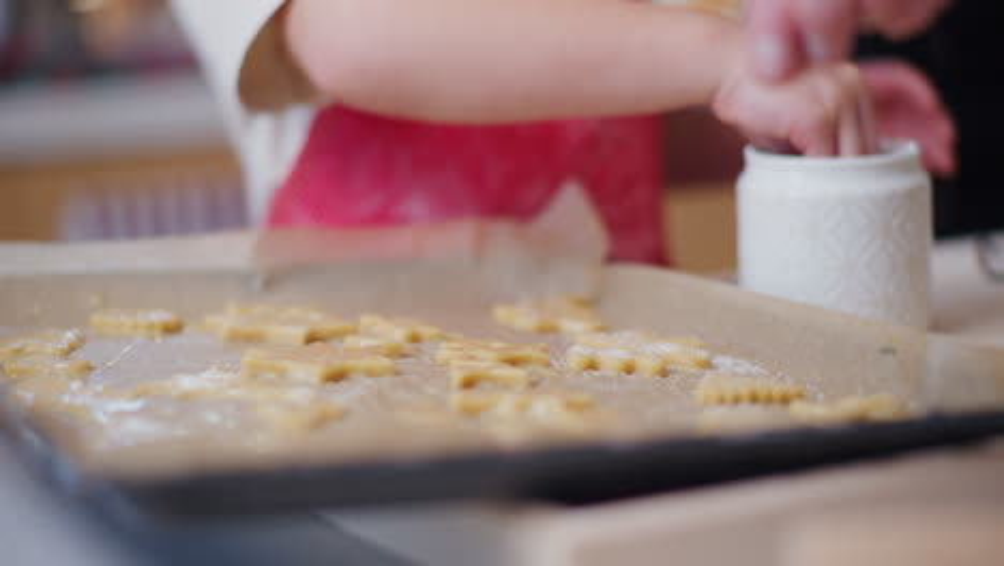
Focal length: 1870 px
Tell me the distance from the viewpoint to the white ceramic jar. Close to 90.4 cm.
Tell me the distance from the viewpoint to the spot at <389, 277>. Close to 109.2 cm.
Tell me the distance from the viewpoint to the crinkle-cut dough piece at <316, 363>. Close to 88.2 cm.
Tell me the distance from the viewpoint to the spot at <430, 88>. Close to 98.3 cm.
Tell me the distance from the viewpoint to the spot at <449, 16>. Close to 96.3 cm.
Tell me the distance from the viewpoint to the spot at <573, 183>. Close to 116.3 cm.
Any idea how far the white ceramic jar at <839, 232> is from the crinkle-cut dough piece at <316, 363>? That's roughly 25.9 cm.
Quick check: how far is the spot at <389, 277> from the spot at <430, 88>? Best guess: 14.9 cm.
